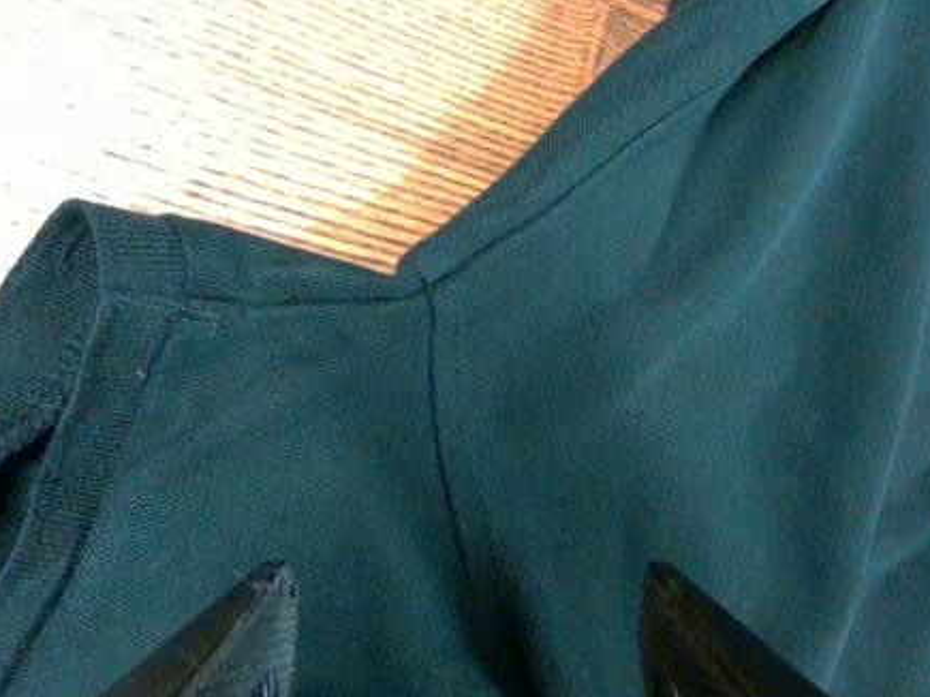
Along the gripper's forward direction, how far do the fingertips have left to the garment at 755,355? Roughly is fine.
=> 0.10 m
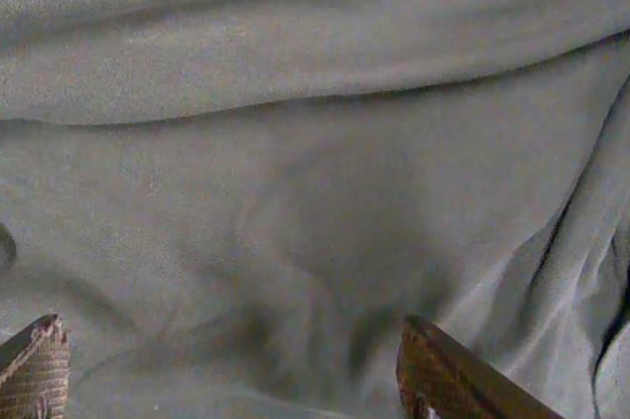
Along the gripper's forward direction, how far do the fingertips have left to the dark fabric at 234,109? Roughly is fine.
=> 0.16 m
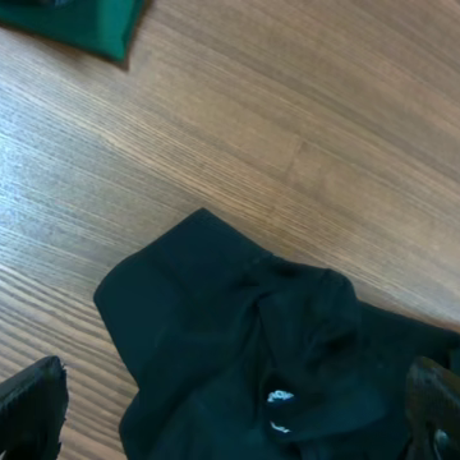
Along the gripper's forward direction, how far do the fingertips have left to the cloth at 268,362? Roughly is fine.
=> 0.17 m
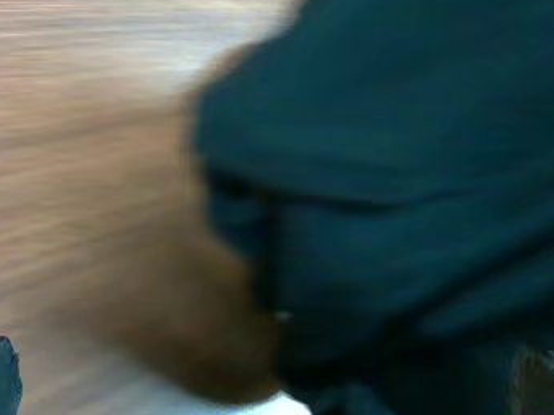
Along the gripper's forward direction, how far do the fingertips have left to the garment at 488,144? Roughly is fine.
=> 0.11 m
